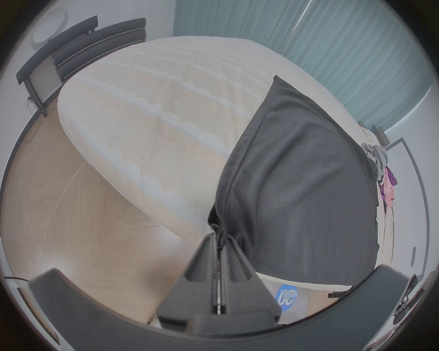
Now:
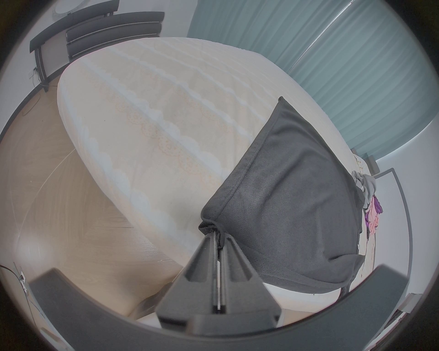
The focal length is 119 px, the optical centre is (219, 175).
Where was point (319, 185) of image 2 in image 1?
[328, 156]
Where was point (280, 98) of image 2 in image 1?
[275, 77]
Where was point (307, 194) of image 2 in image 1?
[316, 165]
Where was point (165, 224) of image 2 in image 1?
[176, 204]
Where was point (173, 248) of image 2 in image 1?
[187, 227]
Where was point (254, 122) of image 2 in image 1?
[251, 102]
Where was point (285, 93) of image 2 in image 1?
[280, 72]
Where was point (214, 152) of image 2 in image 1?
[215, 132]
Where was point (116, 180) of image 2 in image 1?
[127, 170]
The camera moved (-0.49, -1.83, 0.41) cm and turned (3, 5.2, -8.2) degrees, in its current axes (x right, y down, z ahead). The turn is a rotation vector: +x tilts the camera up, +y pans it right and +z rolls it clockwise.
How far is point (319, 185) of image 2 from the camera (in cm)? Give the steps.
Same point in image 1: (328, 156)
Lens distortion: too large to triangulate
Depth by eye ≈ 19.5 cm
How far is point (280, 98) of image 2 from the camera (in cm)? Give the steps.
Same point in image 1: (275, 77)
Lens distortion: too large to triangulate
Depth by eye ≈ 28.3 cm
